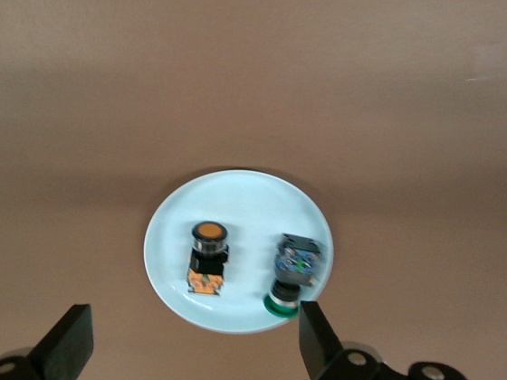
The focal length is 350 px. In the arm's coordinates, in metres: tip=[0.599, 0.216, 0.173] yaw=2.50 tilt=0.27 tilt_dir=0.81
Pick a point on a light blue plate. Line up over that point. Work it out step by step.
Light blue plate: pixel (258, 206)
Spot straight below the gripper: (214, 177)
Offset right in the image ≈ 0.042 m
Offset up in the image ≈ -0.032 m
Image right, in the arm's axes = (cos(yaw), sin(yaw)) = (cos(2.50), sin(2.50)) = (-0.801, 0.598)
Image up, in the arm's axes = (-sin(yaw), cos(yaw)) = (-0.598, -0.801)
Move = offset right * image right + offset up * image up = 0.042 * (-0.801, 0.598) + (-0.032) * (-0.598, -0.801) = (-0.015, 0.051) m
Target = tip + move = (0.599, 0.216) + (-0.015, 0.051) = (0.584, 0.267) m
Length of the move = sqrt((-0.015)^2 + 0.051^2) = 0.053 m
Already lined up (within 0.02 m)? 0.053 >= 0.02, so no
